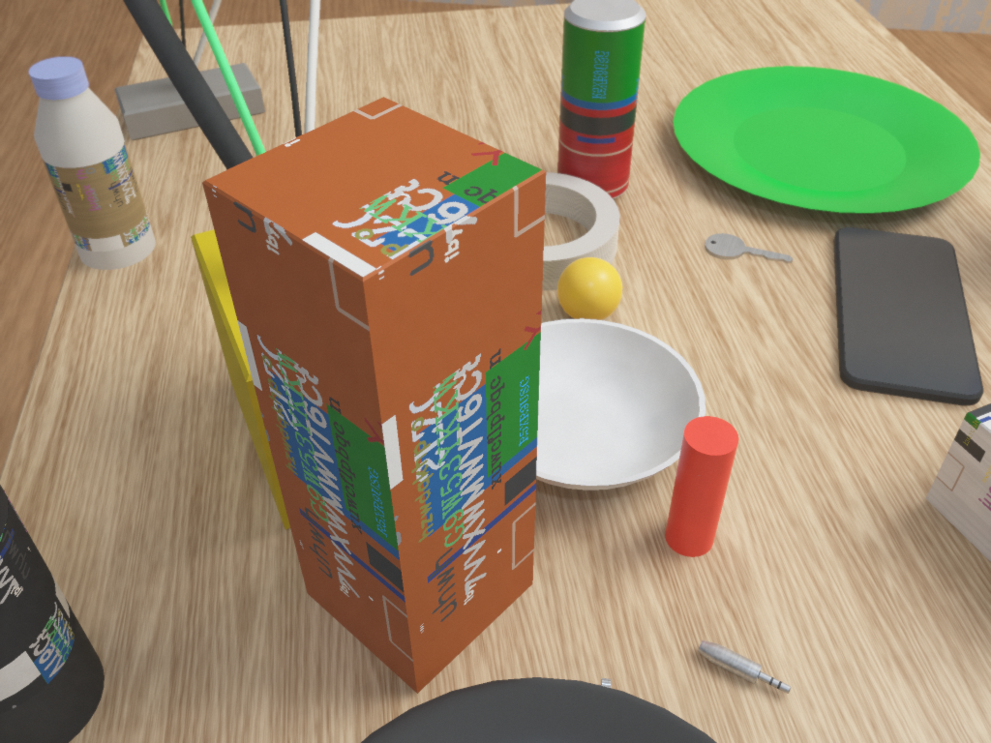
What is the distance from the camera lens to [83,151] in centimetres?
56.7

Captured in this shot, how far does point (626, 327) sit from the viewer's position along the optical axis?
529 millimetres

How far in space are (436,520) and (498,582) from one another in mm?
82

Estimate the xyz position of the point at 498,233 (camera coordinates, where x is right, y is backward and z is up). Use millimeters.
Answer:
(1, -285, 42)

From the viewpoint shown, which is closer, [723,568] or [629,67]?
[723,568]

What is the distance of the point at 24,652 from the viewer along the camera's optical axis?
1.130ft

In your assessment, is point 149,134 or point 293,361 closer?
point 293,361

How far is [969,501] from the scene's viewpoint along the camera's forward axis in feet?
1.467

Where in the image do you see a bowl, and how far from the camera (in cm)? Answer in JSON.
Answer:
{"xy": [610, 404], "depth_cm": 52.1}

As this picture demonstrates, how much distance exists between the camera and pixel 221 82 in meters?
0.771

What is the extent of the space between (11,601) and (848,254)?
20.45 inches

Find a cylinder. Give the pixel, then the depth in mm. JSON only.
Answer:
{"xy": [701, 485], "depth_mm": 415}

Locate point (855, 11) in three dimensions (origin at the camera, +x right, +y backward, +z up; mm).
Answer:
(359, -930, 359)

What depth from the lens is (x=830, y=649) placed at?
41.3 cm

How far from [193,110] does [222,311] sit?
0.089 metres

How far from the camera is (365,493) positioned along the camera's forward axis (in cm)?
32.4

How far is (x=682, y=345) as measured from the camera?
0.563 metres

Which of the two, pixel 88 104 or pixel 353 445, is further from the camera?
pixel 88 104

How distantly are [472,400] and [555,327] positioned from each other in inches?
8.66
